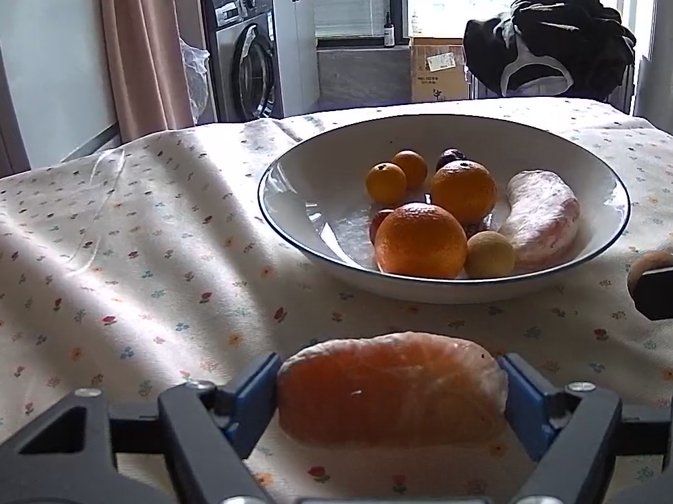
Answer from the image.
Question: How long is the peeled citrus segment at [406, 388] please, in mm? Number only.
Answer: 62

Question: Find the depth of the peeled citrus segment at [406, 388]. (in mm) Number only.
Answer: 129

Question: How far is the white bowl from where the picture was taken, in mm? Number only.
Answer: 295

